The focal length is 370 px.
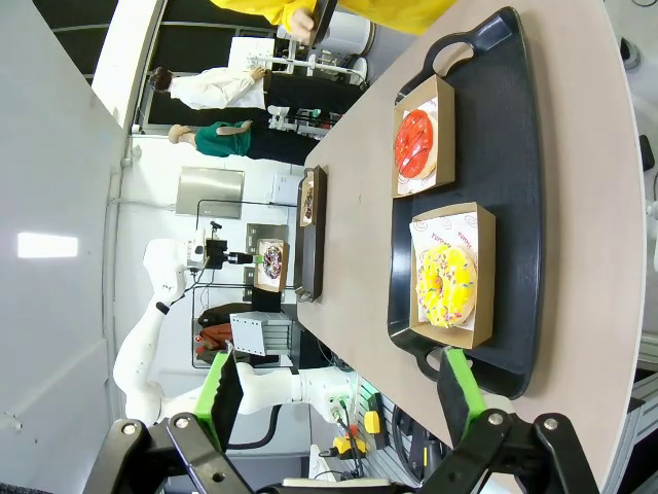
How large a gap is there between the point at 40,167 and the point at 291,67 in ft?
7.730

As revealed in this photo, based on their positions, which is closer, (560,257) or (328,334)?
(560,257)

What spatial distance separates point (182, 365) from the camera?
14.322 feet

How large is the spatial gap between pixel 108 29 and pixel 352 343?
5.209 meters

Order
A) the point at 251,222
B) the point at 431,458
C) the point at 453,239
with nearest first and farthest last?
the point at 453,239 < the point at 431,458 < the point at 251,222

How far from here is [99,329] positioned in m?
3.636

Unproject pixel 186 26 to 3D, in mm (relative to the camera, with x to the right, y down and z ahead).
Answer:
(-2010, -3220, 4251)

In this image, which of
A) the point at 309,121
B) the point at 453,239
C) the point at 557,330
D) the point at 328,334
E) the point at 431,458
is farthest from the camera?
the point at 309,121

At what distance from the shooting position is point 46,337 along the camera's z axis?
93.86 inches

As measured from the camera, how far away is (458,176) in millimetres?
428

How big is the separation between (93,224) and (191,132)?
1.574 m

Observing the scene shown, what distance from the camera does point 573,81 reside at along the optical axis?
25.6cm

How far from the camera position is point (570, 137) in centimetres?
26.8

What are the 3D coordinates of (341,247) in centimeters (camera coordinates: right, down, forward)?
(2.7, -2.1, 86.8)

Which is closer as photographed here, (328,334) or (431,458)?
(431,458)

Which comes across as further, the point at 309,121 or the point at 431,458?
the point at 309,121

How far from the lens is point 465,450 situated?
0.263ft

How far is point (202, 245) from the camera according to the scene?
3.237 ft

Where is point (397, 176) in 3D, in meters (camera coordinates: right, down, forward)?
(0.098, -0.117, 0.532)

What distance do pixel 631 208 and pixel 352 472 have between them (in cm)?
107.3

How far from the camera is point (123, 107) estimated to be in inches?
152.84

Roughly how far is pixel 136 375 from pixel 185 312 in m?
3.790

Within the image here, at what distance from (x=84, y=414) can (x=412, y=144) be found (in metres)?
4.023
